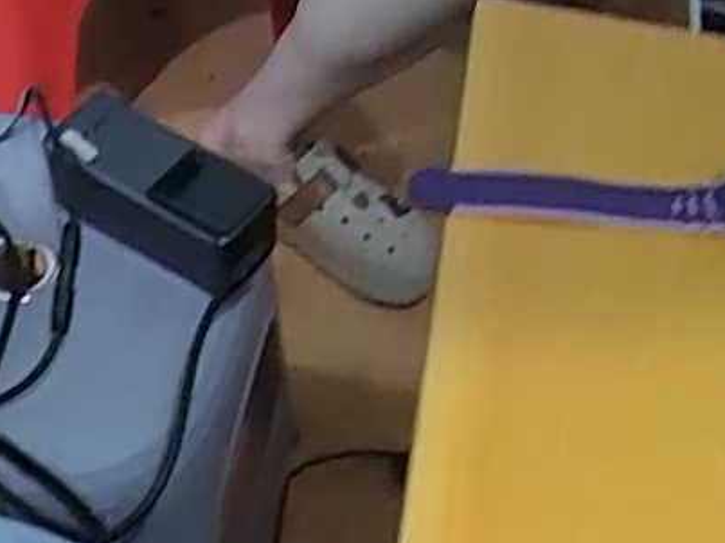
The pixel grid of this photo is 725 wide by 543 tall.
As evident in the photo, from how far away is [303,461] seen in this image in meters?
0.84

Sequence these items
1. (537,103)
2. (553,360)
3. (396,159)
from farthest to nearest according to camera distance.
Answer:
(396,159), (537,103), (553,360)

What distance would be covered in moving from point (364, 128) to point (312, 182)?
0.535 feet

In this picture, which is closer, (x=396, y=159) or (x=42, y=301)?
(x=42, y=301)

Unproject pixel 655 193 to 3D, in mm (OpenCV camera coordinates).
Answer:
(100, -27, 357)

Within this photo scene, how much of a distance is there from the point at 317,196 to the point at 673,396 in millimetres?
668

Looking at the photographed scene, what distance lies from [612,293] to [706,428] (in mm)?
53

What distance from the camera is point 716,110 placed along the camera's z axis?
470 millimetres

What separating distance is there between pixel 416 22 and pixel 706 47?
361mm

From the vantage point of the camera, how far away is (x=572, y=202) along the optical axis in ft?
1.15

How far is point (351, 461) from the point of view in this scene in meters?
0.83

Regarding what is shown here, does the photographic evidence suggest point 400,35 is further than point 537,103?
Yes

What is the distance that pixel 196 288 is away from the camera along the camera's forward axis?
0.56 metres

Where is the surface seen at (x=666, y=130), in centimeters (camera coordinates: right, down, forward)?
(13.6, -6.3, 46.8)

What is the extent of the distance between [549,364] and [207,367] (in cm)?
26.2

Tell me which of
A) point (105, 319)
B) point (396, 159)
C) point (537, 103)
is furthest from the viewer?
point (396, 159)

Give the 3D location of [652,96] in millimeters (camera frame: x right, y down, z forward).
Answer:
(127, -77, 459)

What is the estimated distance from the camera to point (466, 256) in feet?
1.09

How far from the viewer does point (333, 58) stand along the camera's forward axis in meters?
0.87

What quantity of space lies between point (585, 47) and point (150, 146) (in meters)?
0.24

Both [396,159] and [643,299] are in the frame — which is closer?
[643,299]

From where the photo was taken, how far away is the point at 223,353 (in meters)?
0.56

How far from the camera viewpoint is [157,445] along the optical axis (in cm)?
50.6
